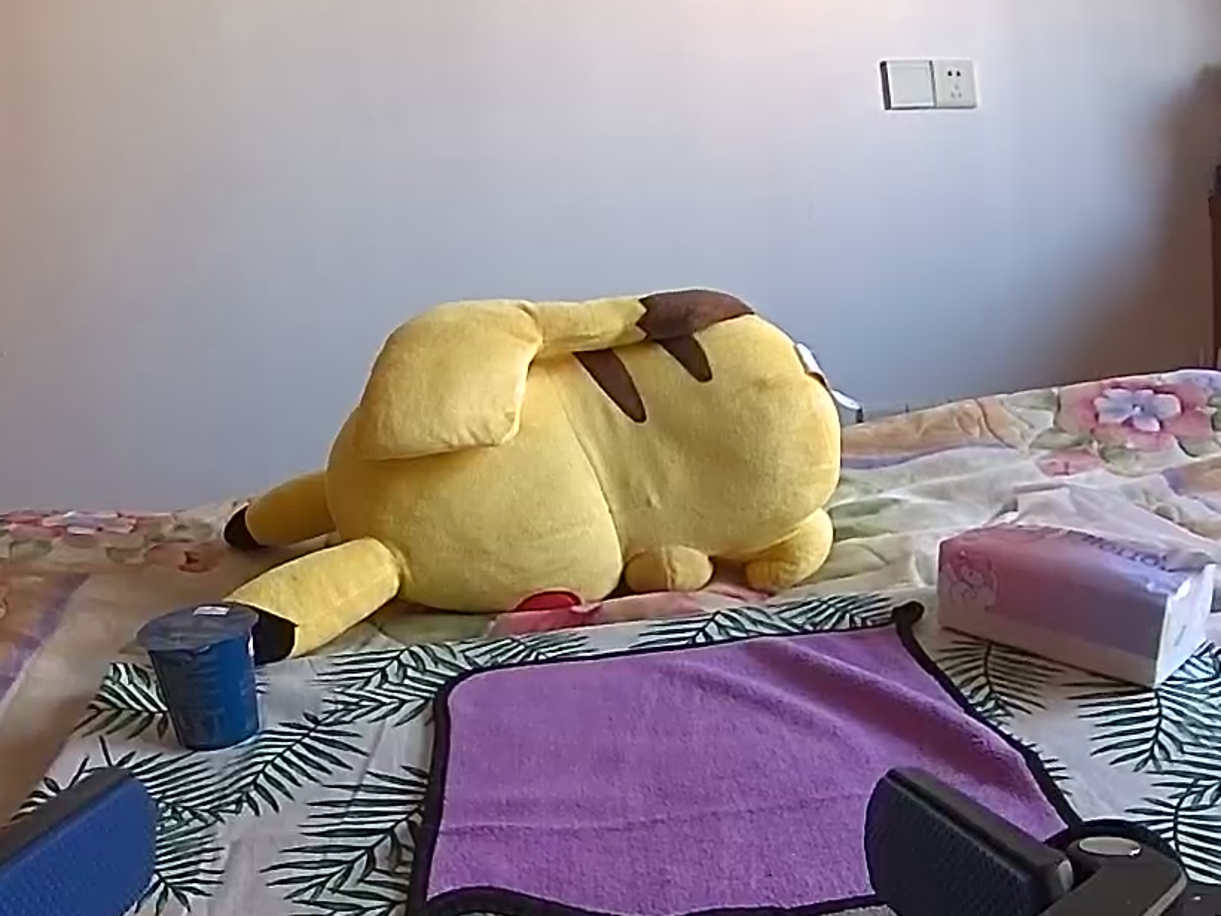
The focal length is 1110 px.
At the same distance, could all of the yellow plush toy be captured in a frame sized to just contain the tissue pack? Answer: no
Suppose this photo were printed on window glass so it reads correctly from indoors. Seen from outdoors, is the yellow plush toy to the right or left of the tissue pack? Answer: right
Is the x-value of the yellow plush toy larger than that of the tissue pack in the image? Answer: no
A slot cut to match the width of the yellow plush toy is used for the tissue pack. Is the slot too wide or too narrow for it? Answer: too wide
